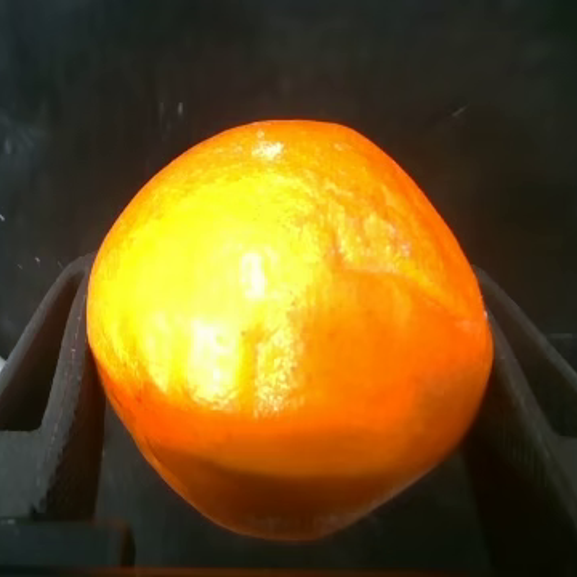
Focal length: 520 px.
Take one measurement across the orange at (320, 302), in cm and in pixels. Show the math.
Physical size ≈ 6.3 cm
Endpoints: (130, 432), (442, 220)
Size in pixels = √((442 − 130)² + (432 − 220)²) = 377 px
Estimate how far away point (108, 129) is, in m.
0.151
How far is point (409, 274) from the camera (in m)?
0.078
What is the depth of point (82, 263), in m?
0.113
